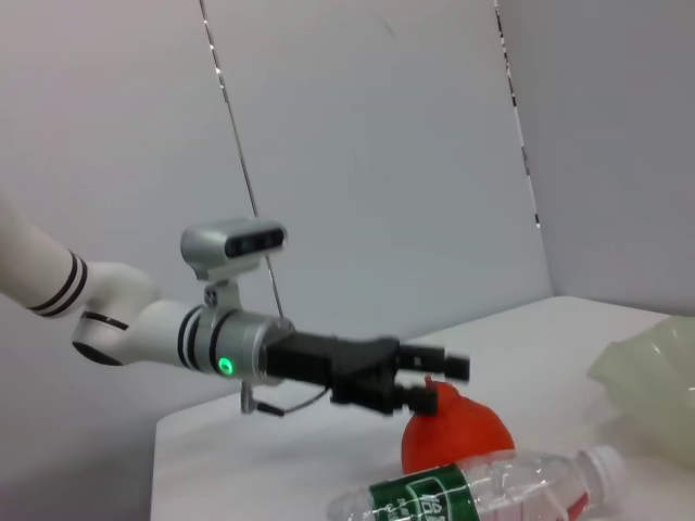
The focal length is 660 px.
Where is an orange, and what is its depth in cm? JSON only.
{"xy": [462, 434], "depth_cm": 45.8}
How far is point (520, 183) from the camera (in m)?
0.96
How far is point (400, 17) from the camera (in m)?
0.89
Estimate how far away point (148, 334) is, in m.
0.54
